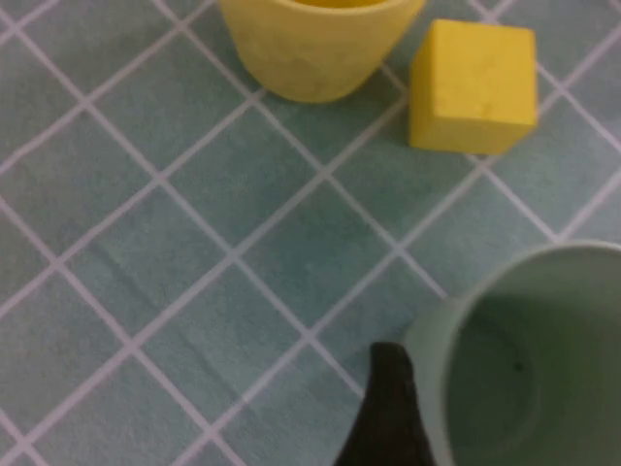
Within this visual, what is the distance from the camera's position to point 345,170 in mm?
247

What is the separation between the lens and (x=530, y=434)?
0.212 metres

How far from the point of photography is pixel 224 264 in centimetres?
23.4

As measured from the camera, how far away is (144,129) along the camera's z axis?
244 millimetres

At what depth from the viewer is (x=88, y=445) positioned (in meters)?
0.214

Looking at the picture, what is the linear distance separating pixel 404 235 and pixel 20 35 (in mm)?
181

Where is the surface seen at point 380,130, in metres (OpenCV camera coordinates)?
(0.029, -0.047, 0.251)

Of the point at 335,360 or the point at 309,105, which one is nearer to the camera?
the point at 335,360

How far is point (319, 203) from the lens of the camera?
243 millimetres

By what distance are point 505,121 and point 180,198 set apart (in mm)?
127

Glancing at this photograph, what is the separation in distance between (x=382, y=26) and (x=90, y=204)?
0.131 metres

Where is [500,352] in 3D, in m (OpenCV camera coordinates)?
(0.070, 0.042, 0.223)

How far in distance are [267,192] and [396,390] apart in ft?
0.519

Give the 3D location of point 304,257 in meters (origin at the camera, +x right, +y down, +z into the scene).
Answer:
(-0.003, 0.007, 0.237)

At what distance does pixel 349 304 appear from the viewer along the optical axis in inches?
9.20

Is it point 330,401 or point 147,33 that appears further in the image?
point 147,33

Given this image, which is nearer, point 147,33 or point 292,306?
point 292,306

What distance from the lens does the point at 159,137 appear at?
24.4 centimetres

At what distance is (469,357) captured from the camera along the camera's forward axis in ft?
0.729

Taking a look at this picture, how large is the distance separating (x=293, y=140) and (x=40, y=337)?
0.409 ft

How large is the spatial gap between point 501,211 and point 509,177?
0.052ft
